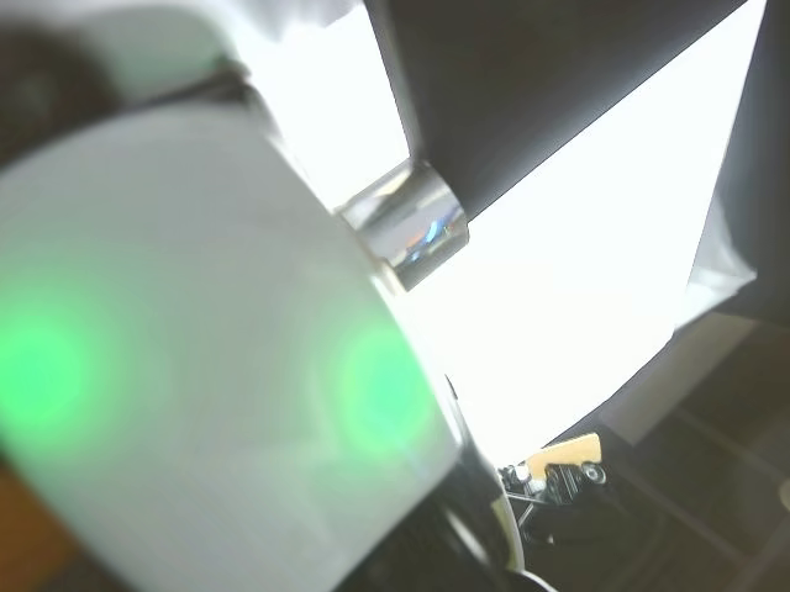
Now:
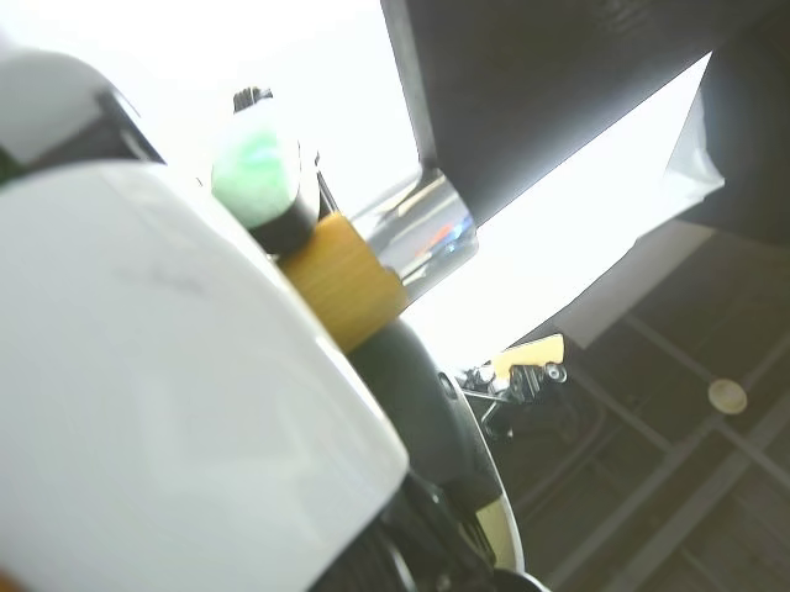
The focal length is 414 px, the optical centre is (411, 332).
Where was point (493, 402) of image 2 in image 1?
[529, 504]
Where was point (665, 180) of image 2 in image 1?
[695, 275]
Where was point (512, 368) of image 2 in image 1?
[548, 467]
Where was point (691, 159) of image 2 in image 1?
[718, 256]
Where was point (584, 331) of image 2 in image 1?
[631, 426]
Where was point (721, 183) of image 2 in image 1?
[753, 276]
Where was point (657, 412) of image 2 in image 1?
[726, 519]
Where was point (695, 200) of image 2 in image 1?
[729, 293]
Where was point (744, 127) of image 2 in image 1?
[767, 225]
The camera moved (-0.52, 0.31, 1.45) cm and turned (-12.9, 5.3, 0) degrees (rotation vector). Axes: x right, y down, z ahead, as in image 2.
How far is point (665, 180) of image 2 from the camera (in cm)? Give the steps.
Same point in image 1: (695, 275)
Lens distortion: too large to triangulate
Depth: about 59.9 cm
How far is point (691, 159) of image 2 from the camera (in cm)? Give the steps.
Same point in image 1: (718, 256)
Lens distortion: too large to triangulate
Depth: about 58.4 cm
